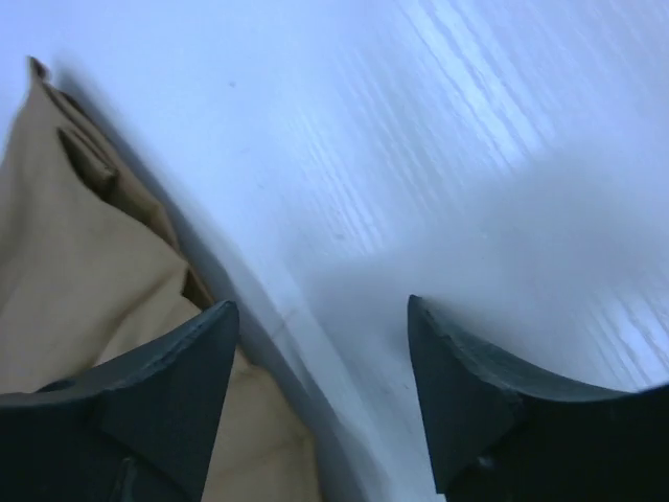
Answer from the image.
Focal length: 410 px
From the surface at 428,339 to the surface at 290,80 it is 101 mm.
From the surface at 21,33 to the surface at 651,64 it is 279 mm.
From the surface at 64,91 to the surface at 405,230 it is 187 mm.
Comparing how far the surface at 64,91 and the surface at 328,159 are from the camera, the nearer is the surface at 328,159.
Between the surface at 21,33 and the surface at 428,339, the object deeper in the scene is the surface at 21,33.
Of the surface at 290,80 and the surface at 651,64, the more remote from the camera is the surface at 290,80.
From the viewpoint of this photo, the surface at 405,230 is 139 mm away.
